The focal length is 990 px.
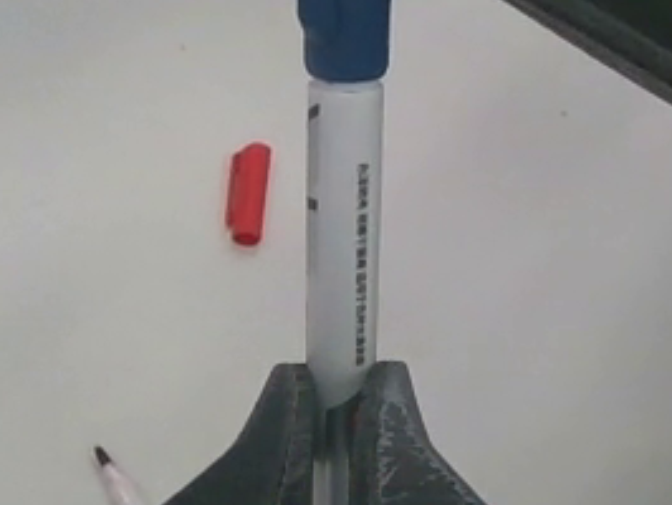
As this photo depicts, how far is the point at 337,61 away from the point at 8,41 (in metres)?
0.28

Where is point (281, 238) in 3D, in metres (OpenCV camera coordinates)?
(-0.020, -0.006, 0.379)

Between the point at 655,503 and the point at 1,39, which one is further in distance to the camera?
the point at 655,503

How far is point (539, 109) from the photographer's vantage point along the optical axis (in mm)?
487

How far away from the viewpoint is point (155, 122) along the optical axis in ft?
1.24

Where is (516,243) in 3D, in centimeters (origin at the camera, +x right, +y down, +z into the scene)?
(8.1, -0.4, 43.4)

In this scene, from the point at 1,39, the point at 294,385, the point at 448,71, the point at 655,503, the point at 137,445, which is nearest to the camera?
the point at 294,385

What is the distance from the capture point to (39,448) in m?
0.30

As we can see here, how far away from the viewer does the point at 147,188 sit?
36.3 cm

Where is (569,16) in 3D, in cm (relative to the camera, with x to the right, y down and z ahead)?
(2.9, -2.9, 11.8)

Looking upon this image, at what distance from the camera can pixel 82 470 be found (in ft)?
1.00

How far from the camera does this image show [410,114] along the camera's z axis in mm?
442

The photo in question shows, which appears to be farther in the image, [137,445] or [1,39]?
[1,39]

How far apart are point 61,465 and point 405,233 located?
0.555ft

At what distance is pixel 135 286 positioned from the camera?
0.34m

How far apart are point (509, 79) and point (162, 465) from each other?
0.27 m

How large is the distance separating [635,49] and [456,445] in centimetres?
26.7

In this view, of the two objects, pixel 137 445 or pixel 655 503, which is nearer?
pixel 137 445

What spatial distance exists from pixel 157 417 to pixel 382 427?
218 millimetres

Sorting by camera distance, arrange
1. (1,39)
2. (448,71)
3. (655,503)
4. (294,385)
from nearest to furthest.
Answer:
(294,385), (1,39), (655,503), (448,71)

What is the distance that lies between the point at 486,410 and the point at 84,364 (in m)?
0.15

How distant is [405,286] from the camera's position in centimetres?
39.5

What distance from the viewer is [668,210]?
1.625 feet
